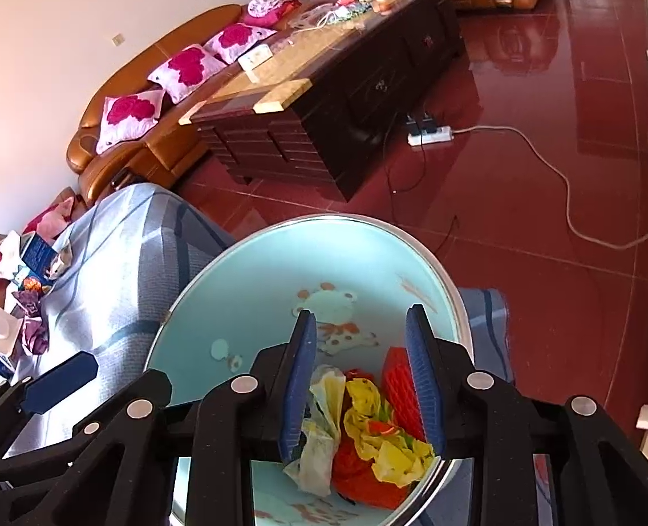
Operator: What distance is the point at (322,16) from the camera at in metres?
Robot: 1.456 meters
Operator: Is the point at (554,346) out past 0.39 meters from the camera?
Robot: yes
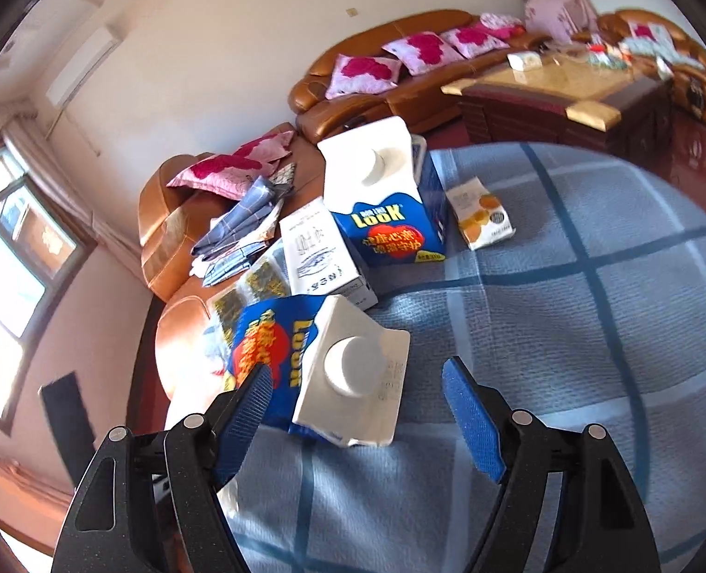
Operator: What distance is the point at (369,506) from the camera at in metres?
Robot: 0.126 meters
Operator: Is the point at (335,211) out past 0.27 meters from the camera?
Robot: no
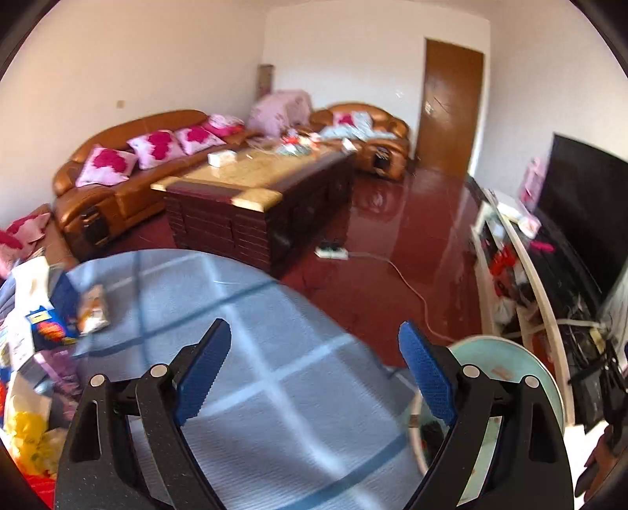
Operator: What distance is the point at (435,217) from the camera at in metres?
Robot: 1.874 meters
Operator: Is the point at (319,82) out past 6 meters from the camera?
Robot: no
